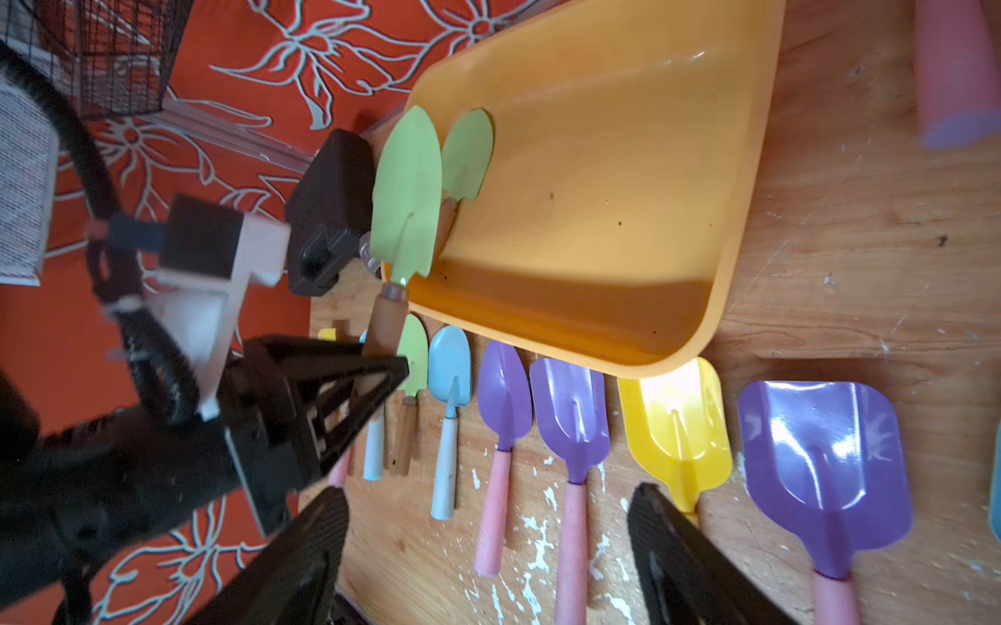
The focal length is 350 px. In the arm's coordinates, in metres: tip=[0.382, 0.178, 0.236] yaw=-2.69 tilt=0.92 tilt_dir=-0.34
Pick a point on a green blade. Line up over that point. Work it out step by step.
Green blade: pixel (408, 174)
Going straight down, the gripper lands at: (691, 416)
Error right in the image ≈ -0.126 m
Error up in the image ≈ 0.151 m
Image right, in the arm's axes = (cos(yaw), sin(yaw)) = (cos(-2.69), sin(-2.69)) = (-0.900, -0.436)
Image up, in the arm's axes = (-sin(yaw), cos(yaw)) = (0.436, -0.900)
Move = error right · image right + error up · image up = -0.126 · (-0.900, -0.436) + 0.151 · (0.436, -0.900) = (0.179, -0.081) m
New position = tip + move = (0.382, 0.178) + (0.179, -0.081) = (0.561, 0.097) m
Length of the move = √(0.179² + (-0.081)²) = 0.196 m
Lined up already (within 0.02 m)? 0.196 ≥ 0.02, so no
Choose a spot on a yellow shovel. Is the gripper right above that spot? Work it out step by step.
Yellow shovel: pixel (672, 404)
Going straight down, the gripper lands at: (691, 416)
Error right in the image ≈ -0.012 m
Error up in the image ≈ 0.006 m
Image right, in the arm's axes = (cos(yaw), sin(yaw)) = (cos(-2.69), sin(-2.69)) = (-0.900, -0.436)
Image up, in the arm's axes = (-sin(yaw), cos(yaw)) = (0.436, -0.900)
Move = error right · image right + error up · image up = -0.012 · (-0.900, -0.436) + 0.006 · (0.436, -0.900) = (0.013, 0.000) m
New position = tip + move = (0.382, 0.178) + (0.013, 0.000) = (0.395, 0.178) m
Length of the move = √(0.013² + 0.000²) = 0.013 m
Lined up (within 0.02 m)? 0.013 < 0.02, so yes
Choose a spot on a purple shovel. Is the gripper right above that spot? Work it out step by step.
Purple shovel: pixel (818, 430)
Going straight down, the gripper lands at: (691, 416)
Error right in the image ≈ 0.066 m
Error up in the image ≈ -0.001 m
Image right, in the arm's axes = (cos(yaw), sin(yaw)) = (cos(-2.69), sin(-2.69)) = (-0.900, -0.436)
Image up, in the arm's axes = (-sin(yaw), cos(yaw)) = (0.436, -0.900)
Move = error right · image right + error up · image up = 0.066 · (-0.900, -0.436) + (-0.001) · (0.436, -0.900) = (-0.060, -0.028) m
New position = tip + move = (0.382, 0.178) + (-0.060, -0.028) = (0.322, 0.150) m
Length of the move = √((-0.060)² + (-0.028)²) = 0.066 m
Lined up (within 0.02 m)? 0.066 ≥ 0.02, so no
